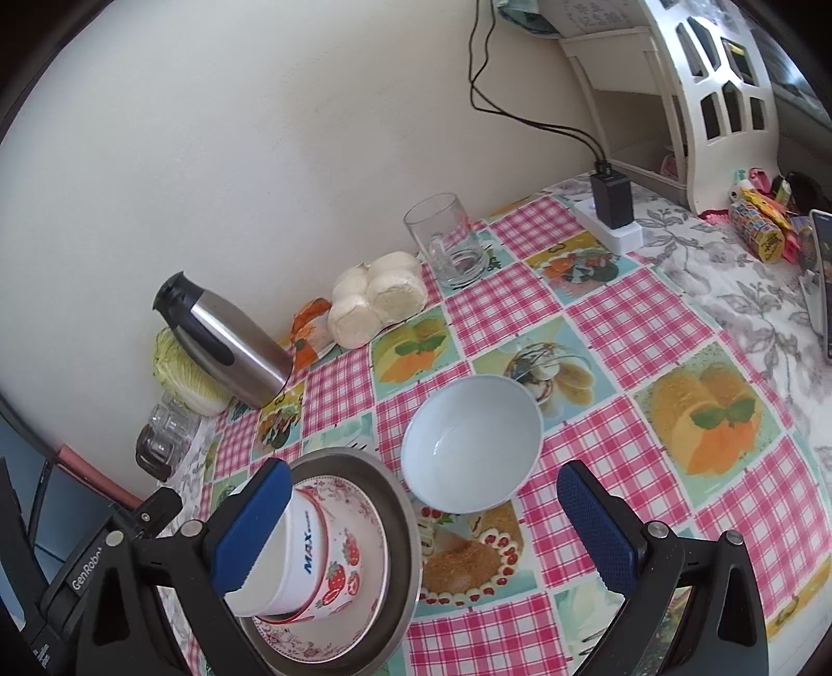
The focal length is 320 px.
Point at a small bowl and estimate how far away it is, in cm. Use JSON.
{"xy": [472, 444], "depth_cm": 25.5}
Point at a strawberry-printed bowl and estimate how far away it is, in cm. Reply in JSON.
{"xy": [345, 606], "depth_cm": 18.9}
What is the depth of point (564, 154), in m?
0.479
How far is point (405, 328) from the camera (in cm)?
42.9
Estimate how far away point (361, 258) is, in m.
0.583
